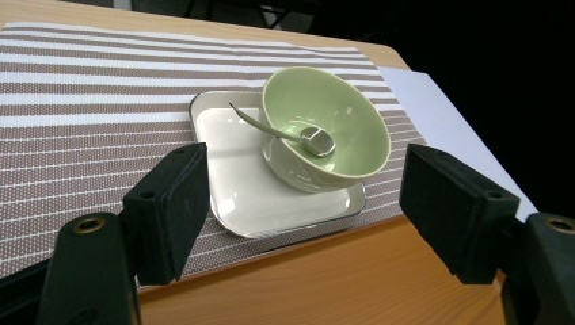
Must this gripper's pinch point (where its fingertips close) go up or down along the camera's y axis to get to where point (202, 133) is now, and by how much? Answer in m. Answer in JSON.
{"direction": "up", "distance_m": 0.029}

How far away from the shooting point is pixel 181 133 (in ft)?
0.872

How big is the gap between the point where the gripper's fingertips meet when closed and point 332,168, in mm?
190

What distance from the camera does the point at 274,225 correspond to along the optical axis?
247mm

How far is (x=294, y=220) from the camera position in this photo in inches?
10.10

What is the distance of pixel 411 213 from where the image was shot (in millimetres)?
98

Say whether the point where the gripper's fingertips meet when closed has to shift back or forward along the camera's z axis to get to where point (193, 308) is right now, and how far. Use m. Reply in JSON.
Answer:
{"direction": "forward", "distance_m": 0.076}

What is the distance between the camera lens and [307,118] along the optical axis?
0.304 metres

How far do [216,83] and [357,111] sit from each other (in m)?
0.152

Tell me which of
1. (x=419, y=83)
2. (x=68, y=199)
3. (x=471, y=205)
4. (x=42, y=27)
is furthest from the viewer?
(x=419, y=83)

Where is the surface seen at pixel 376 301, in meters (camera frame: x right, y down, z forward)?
(0.073, 0.114, 0.240)

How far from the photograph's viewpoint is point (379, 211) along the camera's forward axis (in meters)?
0.300

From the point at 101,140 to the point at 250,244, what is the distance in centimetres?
14.5

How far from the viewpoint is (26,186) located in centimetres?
19.2

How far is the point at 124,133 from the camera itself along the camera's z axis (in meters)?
0.244

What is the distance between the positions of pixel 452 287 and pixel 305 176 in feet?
0.610

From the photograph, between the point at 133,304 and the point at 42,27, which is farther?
the point at 42,27

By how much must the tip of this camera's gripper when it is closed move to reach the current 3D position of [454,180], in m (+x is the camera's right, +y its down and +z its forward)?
(0.035, 0.003, -0.033)

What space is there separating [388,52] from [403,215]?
40.0 centimetres

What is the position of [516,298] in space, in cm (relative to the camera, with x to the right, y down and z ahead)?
(5.0, 3.0, 6.3)

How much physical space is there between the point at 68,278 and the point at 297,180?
19.5cm

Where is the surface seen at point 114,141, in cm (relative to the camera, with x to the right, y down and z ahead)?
(-14.0, -1.7, 23.7)

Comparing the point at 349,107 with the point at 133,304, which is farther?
the point at 349,107

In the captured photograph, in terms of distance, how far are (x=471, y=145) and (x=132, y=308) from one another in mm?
511

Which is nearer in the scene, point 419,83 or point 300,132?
point 300,132

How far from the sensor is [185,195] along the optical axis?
0.081 metres

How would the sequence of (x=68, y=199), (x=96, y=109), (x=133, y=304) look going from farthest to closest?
(x=96, y=109)
(x=68, y=199)
(x=133, y=304)
